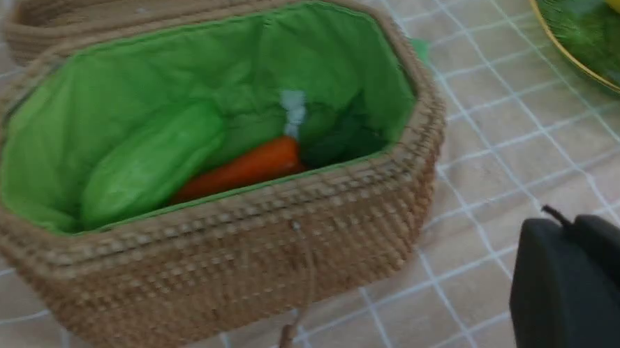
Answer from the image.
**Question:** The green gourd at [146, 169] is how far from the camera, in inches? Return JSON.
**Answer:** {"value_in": 16.0}

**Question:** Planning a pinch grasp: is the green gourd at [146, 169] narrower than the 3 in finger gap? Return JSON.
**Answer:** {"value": true}

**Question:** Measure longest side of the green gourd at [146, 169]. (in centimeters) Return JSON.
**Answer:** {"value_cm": 12.3}

